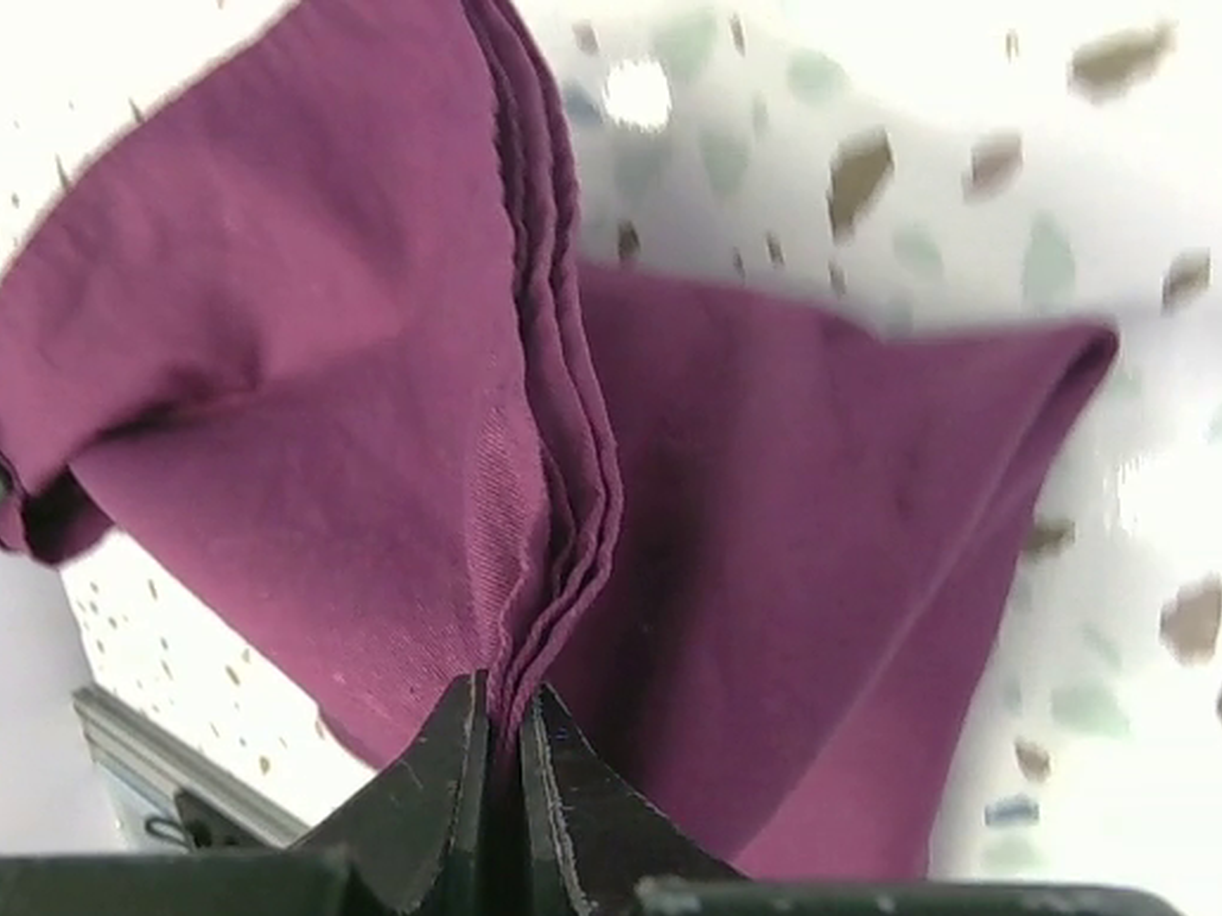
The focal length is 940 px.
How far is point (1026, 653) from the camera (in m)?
0.247
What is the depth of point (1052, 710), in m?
0.248
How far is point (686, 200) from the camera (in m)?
0.267
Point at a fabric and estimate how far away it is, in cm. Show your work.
Pixel: (302, 345)
Endpoints: (76, 183), (976, 675)
Span in pixels = √((976 - 76)² + (675 - 183)²) = 1026 px
Real span ≈ 26.4 cm
Distance from the camera = focal length × real span / span in pixels = 940 × 26.4 / 1026 = 24.2 cm
